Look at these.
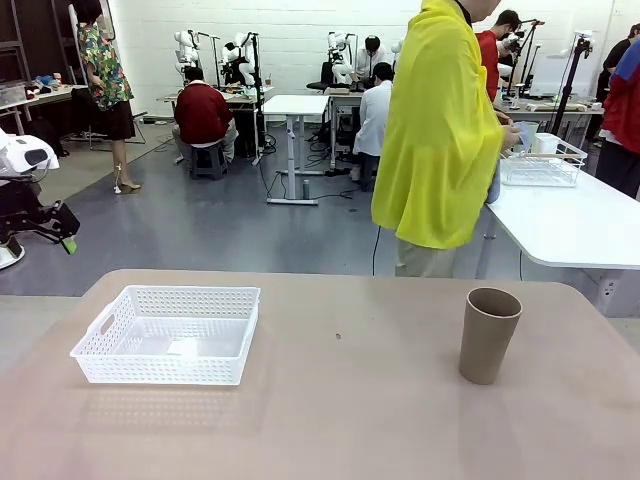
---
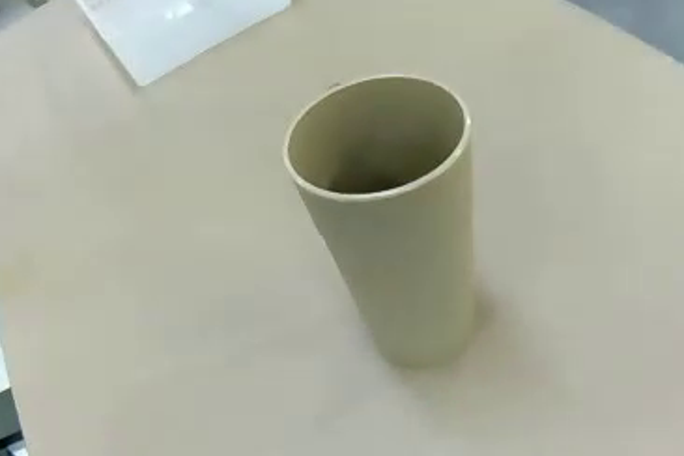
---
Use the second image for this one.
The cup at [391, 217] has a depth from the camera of 0.298 meters.
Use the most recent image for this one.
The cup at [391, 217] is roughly 0.076 meters across.
